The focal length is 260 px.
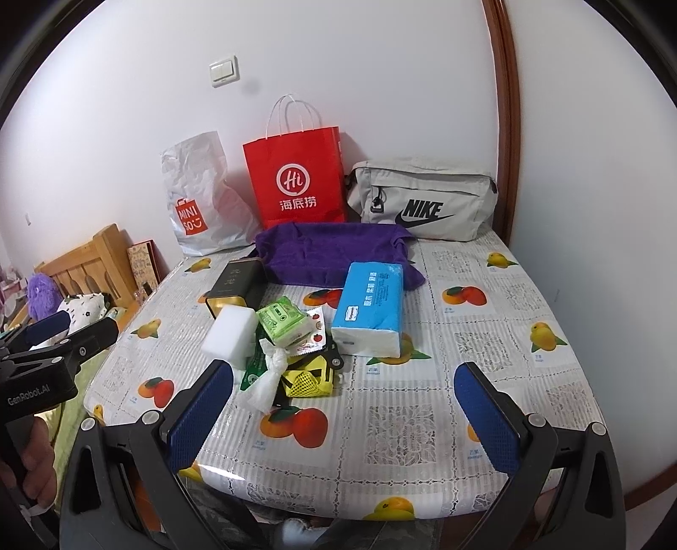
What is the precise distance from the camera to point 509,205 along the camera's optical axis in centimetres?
67.1

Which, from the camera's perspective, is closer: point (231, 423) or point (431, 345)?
point (231, 423)

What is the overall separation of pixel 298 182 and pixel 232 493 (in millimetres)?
637

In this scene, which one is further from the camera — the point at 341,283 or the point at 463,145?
the point at 463,145

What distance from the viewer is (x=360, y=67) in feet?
1.687

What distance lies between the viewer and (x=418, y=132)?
0.619 metres

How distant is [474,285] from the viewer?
0.452m

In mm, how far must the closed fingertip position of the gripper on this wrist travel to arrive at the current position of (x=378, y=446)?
183

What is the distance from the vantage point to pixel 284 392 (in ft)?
1.021

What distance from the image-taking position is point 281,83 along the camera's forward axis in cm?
54.3

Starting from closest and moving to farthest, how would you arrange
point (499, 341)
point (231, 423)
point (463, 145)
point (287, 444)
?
1. point (287, 444)
2. point (231, 423)
3. point (499, 341)
4. point (463, 145)

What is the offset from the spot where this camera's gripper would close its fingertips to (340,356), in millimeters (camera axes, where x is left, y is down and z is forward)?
(6, 54, 205)

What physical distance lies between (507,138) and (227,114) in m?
0.826

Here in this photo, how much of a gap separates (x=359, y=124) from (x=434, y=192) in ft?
0.950

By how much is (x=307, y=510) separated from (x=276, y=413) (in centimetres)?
13.0

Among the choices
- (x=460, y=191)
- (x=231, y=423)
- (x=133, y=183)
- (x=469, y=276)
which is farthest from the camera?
(x=133, y=183)

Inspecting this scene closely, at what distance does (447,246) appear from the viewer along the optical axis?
0.575 m

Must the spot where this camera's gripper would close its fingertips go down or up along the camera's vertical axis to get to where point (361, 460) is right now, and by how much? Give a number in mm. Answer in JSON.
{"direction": "down", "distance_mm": 147}

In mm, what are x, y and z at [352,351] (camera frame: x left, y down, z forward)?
(-11, 88, 353)

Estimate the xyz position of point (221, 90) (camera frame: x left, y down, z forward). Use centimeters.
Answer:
(36.2, -58.1, 53.8)

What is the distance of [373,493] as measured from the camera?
0.666 ft

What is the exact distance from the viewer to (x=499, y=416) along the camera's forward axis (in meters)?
0.067

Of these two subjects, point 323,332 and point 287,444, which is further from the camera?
point 323,332

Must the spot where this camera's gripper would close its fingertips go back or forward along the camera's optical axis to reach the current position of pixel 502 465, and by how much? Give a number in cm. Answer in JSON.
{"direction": "back", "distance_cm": 7.1}

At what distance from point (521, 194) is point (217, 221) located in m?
0.857

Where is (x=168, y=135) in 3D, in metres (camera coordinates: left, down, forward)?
(0.582, -0.503, 0.605)

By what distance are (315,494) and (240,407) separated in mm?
152
